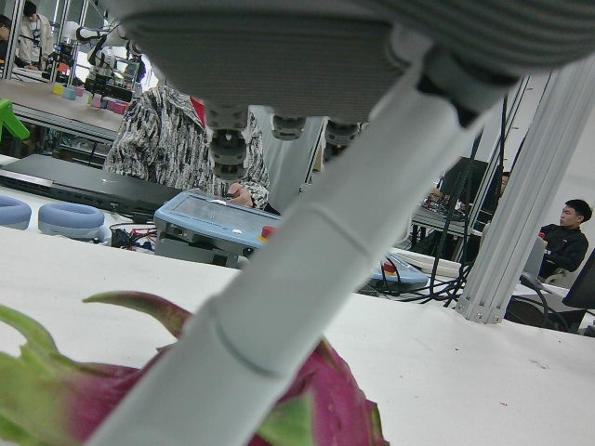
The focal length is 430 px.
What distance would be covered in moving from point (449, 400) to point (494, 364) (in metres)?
0.143

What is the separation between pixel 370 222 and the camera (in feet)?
0.225

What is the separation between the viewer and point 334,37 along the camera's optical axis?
0.262 ft

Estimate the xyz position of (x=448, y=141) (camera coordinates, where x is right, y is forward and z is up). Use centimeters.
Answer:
(2.5, 7.2, 1.3)

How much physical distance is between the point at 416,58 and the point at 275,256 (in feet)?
0.137

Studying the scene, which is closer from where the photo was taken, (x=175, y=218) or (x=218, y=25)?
(x=218, y=25)

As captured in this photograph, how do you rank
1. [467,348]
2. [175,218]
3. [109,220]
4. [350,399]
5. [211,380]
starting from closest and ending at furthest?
[211,380] → [350,399] → [467,348] → [175,218] → [109,220]

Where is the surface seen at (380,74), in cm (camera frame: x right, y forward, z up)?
(1.7, 8.9, 3.0)

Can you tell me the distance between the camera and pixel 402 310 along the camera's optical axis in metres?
0.581

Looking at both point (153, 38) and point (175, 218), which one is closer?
point (153, 38)

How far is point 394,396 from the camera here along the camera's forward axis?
1.197 feet

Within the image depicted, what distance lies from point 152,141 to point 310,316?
1470 mm

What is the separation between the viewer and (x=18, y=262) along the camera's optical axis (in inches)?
15.34

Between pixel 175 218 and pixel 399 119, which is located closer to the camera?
pixel 399 119

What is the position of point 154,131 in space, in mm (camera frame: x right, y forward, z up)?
(-479, 1428, 299)

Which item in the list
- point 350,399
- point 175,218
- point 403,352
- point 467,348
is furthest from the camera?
point 175,218

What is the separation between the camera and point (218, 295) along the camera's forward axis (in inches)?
2.91

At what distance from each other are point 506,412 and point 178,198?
59.2cm

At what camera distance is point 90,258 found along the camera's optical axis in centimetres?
44.1

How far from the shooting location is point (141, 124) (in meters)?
1.443

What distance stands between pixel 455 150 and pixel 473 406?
38.7 centimetres

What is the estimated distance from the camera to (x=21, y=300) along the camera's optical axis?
0.334m

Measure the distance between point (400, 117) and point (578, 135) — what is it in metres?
0.626
